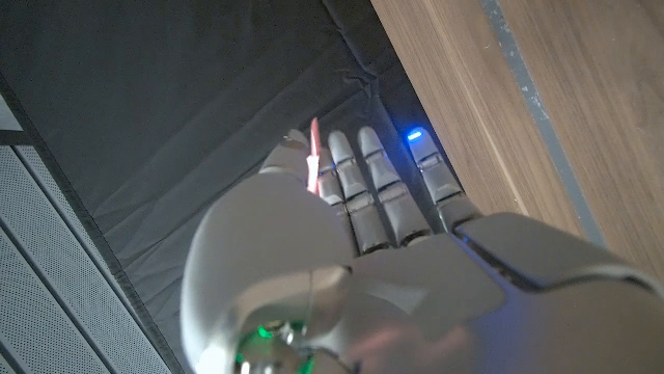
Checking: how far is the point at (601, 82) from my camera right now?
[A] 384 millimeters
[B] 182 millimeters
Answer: B
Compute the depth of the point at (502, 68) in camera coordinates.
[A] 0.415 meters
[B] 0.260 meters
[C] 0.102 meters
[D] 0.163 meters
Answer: B
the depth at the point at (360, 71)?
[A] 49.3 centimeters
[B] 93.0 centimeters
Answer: A
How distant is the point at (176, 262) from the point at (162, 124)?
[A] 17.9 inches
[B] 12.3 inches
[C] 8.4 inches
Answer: B
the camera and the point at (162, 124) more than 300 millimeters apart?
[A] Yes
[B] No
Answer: A
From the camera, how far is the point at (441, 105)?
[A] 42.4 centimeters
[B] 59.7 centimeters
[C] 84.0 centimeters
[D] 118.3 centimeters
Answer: A
